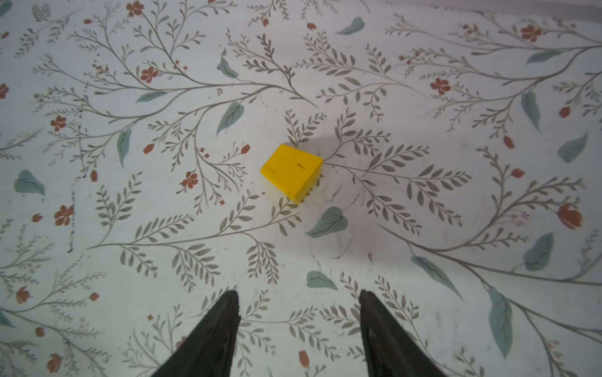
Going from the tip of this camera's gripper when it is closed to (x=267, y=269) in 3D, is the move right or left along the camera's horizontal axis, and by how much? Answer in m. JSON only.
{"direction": "left", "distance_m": 0.023}

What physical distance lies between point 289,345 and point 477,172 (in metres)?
0.184

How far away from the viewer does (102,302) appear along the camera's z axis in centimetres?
15.8

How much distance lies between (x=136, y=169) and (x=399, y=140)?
0.220 meters

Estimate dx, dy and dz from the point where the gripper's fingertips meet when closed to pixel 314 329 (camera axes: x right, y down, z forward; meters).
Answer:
(0.012, 0.045, 0.053)

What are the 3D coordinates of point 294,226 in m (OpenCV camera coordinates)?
(-0.004, 0.031, 0.161)

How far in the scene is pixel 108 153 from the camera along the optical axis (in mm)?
182

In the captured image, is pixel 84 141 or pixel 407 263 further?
pixel 84 141

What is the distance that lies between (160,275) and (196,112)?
12.7cm

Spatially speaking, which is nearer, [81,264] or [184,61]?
[81,264]

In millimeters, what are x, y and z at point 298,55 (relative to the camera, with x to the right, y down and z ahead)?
(-1, -108, 190)

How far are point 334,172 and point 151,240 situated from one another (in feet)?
0.502

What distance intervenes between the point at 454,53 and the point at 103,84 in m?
0.318

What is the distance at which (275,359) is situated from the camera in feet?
0.475

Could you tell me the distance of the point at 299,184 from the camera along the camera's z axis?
12.7 cm

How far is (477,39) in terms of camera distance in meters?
0.184

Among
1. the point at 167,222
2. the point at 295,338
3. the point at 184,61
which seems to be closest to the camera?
the point at 295,338

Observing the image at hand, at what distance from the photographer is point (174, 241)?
16.4cm

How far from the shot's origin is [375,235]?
0.157m

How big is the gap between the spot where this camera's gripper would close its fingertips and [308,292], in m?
0.063

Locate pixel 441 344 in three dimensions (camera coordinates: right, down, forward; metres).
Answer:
(0.096, 0.101, 0.141)

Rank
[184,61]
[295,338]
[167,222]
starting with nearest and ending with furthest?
[295,338], [167,222], [184,61]

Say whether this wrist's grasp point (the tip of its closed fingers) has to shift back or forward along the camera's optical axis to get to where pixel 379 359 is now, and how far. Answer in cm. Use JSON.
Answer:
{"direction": "back", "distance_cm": 1.8}

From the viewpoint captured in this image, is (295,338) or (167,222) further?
(167,222)

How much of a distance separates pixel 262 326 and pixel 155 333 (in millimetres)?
79

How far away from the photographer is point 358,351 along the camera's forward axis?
143 millimetres

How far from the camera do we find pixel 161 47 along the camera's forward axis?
20.0cm
